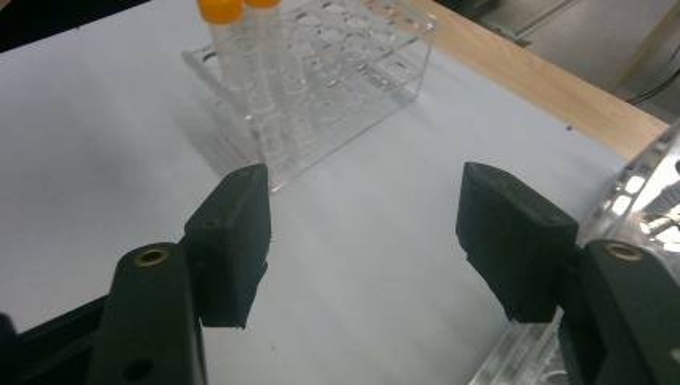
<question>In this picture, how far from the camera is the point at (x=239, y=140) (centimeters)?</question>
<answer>21.9 centimeters</answer>
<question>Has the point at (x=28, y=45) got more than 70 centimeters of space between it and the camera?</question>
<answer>no</answer>
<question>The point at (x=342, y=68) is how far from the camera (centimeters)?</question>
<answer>21.7 centimeters</answer>
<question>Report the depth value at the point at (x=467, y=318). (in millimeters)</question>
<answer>203 millimeters</answer>
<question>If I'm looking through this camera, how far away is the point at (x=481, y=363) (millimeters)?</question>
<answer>190 millimeters</answer>
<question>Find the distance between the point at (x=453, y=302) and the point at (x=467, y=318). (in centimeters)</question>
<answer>1.2 centimeters</answer>
